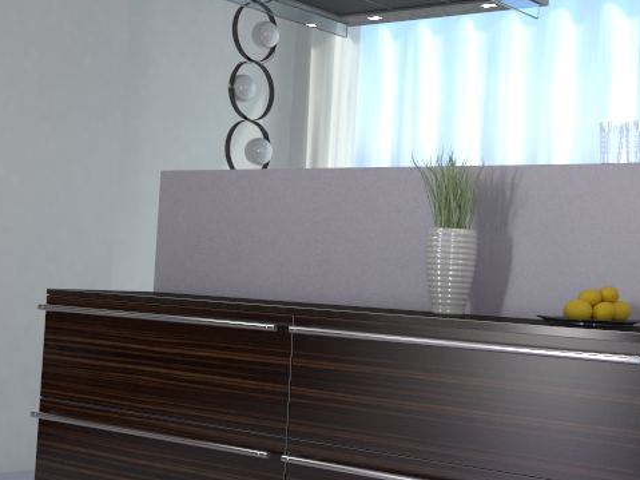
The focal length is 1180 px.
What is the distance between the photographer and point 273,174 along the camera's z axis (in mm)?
4057

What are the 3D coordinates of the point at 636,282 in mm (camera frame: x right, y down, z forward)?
(862, 117, 3180)

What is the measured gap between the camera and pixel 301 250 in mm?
3956

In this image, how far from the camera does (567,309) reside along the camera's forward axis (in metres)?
2.99

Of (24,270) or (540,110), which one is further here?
(540,110)

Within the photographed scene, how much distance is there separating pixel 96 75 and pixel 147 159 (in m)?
1.43

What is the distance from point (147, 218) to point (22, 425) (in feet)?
6.44

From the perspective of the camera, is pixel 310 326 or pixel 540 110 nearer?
pixel 310 326

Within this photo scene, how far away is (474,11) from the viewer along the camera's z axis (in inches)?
185

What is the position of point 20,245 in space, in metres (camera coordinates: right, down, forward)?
(-1.33, 0.02, 5.40)

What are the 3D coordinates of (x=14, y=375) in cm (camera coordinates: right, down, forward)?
(-136, 60, 539)

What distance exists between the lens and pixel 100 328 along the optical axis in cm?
385

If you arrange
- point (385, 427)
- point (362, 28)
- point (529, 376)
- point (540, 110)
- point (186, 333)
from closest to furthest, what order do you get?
point (529, 376) < point (385, 427) < point (186, 333) < point (540, 110) < point (362, 28)

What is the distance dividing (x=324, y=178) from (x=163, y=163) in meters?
3.44

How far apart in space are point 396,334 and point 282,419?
1.51ft

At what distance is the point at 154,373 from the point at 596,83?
374 cm

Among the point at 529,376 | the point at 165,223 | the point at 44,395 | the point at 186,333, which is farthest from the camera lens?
the point at 165,223

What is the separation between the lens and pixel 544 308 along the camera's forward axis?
11.0 ft

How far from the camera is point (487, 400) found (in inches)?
115

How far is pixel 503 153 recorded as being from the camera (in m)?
6.93

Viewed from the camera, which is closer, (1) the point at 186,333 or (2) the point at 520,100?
(1) the point at 186,333

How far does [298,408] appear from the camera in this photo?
10.8 feet

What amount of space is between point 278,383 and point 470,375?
0.64 meters
